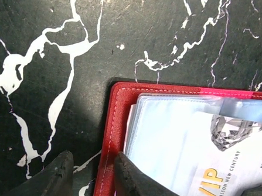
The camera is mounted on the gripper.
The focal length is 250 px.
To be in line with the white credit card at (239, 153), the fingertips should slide 8.9 centimeters to the right.
